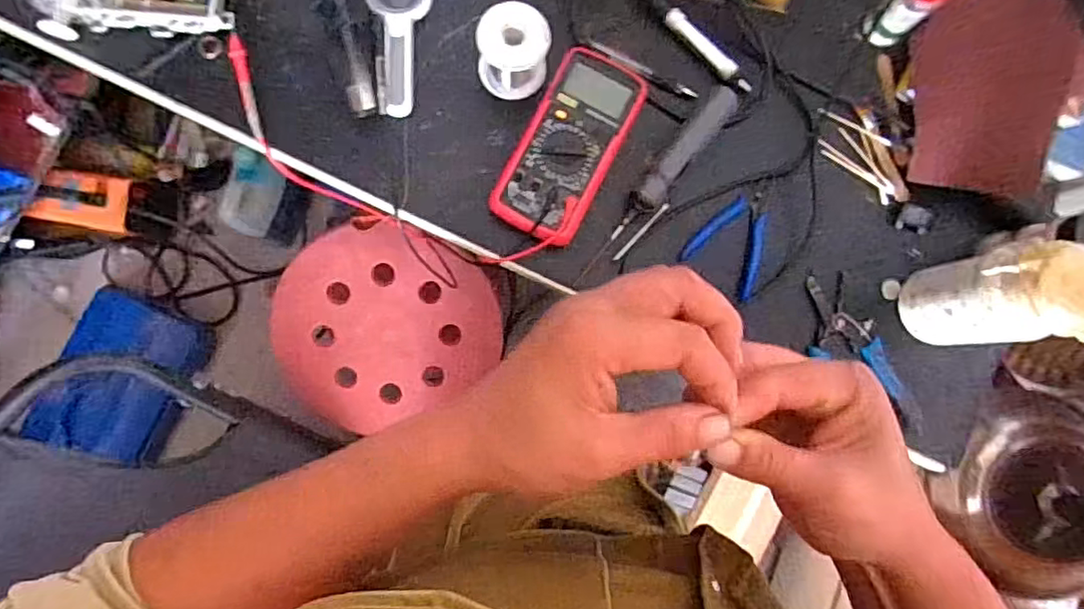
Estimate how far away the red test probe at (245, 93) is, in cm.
63.1
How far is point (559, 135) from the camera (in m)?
0.618
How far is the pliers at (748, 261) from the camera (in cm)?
65.6
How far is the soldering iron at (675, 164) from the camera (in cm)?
63.9
